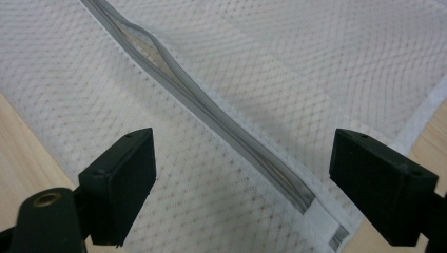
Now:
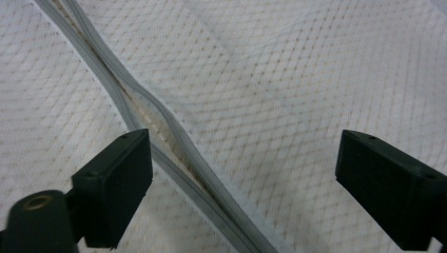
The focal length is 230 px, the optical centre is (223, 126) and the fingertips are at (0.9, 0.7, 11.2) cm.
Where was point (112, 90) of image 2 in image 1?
[112, 30]
